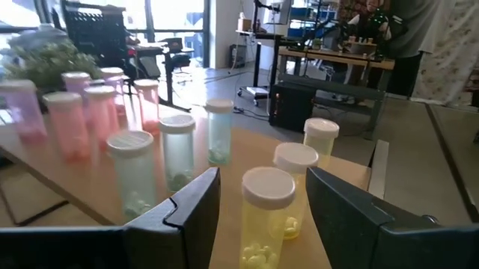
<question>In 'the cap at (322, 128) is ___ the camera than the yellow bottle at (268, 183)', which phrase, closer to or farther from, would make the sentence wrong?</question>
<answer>Closer to.</answer>
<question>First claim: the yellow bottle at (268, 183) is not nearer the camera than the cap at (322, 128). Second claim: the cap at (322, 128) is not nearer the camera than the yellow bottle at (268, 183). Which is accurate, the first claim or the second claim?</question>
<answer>The second claim.</answer>
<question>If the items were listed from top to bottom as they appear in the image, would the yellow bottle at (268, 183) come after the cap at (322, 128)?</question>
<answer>Yes.</answer>
